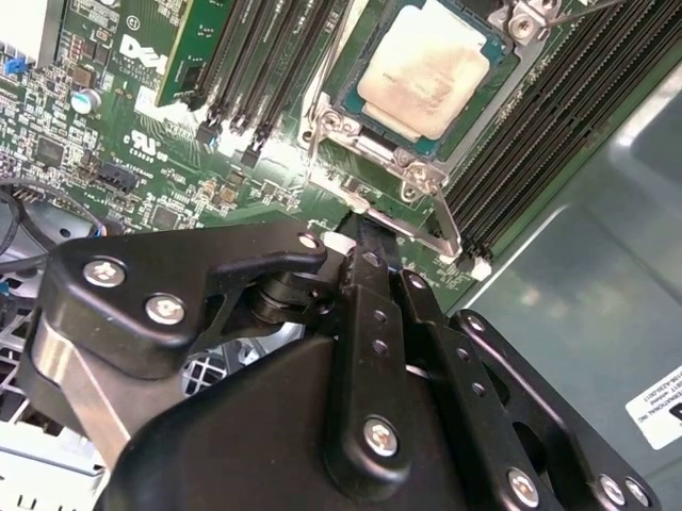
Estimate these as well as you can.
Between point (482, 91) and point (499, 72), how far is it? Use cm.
0.9 cm.
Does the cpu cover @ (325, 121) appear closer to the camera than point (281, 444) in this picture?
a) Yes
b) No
b) No
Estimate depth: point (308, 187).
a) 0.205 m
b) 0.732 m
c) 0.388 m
a) 0.205 m
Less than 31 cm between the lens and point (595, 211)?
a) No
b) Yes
b) Yes
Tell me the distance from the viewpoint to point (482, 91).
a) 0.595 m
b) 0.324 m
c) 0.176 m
c) 0.176 m
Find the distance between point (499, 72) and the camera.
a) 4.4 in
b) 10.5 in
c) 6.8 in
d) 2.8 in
c) 6.8 in
